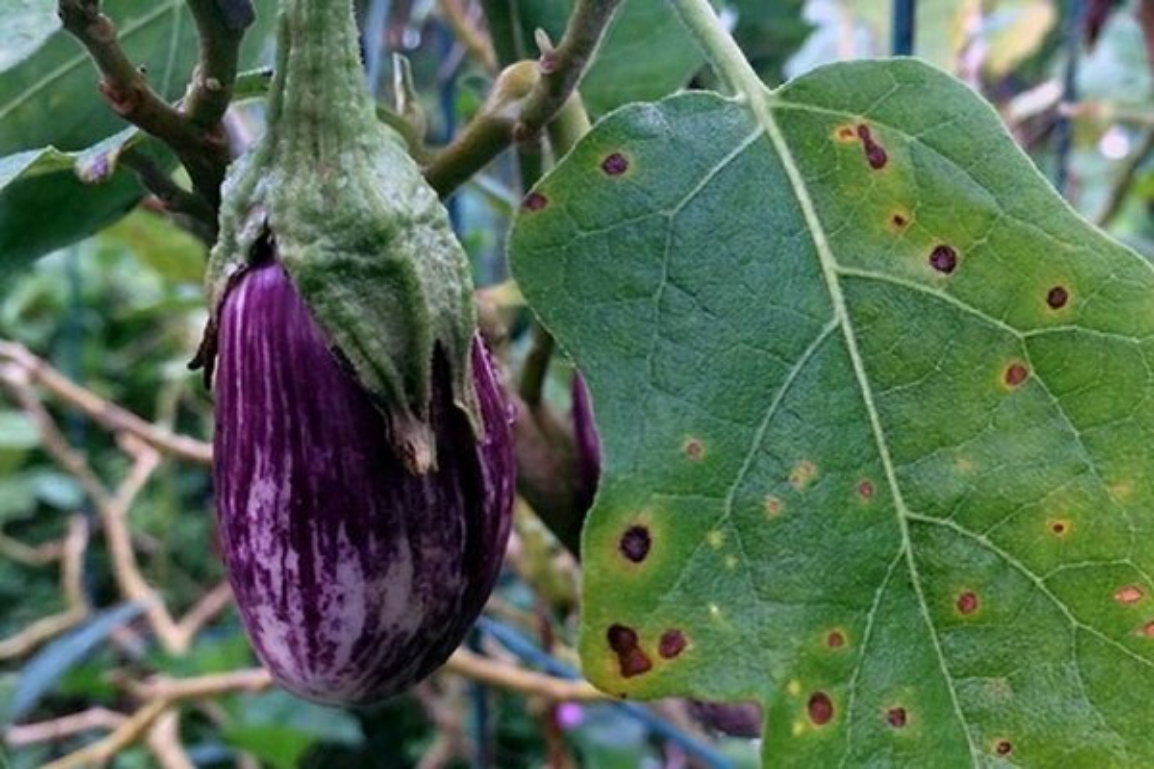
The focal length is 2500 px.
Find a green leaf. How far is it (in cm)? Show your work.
Position in the image: (64, 658)
Endpoints: (6, 714), (143, 604)
Span in the image = sqrt((143 - 6)**2 + (714 - 604)**2) = 176 px
Real span ~ 6.9 cm
Distance = focal length * real span / span in the image = 2500 * 6.9 / 176 = 98.0 cm
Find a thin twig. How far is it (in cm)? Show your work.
Position in the image: (174, 197)
Endpoints: (124, 152), (216, 235)
Span in the image = sqrt((216 - 124)**2 + (235 - 152)**2) = 124 px
Real span ~ 2.7 cm
Distance = focal length * real span / span in the image = 2500 * 2.7 / 124 = 54.4 cm
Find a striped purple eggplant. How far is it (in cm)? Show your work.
Position in the image: (349, 504)
Endpoints: (260, 262), (414, 681)
Span in the image = sqrt((414 - 260)**2 + (681 - 262)**2) = 446 px
Real span ~ 8.8 cm
Distance = focal length * real span / span in the image = 2500 * 8.8 / 446 = 49.3 cm
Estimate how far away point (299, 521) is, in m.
0.486
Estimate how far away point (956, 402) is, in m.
0.508
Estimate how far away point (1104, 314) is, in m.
0.509
